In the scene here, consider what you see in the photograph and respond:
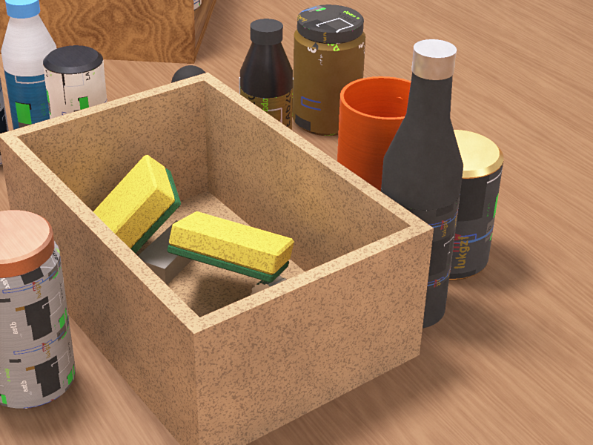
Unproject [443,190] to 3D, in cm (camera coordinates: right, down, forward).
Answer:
(10.8, -2.3, 76.2)

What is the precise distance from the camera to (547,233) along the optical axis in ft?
3.11

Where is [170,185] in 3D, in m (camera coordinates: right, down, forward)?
(-0.105, -0.031, 0.864)

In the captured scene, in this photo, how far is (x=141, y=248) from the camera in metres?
0.91

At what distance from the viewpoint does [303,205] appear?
0.85m

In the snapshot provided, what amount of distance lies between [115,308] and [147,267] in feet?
0.21

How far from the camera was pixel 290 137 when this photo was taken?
2.765 feet

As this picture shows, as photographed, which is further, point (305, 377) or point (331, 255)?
point (331, 255)

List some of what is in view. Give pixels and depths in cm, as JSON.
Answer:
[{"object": "bottle", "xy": [429, 164], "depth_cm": 75.1}, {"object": "jar", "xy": [325, 64], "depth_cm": 103.5}]

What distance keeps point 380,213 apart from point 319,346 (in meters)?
0.11

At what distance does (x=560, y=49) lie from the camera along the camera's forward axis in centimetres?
127.4

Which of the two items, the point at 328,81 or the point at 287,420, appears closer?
the point at 287,420

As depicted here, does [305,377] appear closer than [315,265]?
Yes

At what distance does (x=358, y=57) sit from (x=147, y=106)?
0.818ft

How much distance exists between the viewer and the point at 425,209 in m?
0.77

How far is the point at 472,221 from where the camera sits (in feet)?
2.79

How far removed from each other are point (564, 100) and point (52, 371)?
0.68 meters

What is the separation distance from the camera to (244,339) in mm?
672
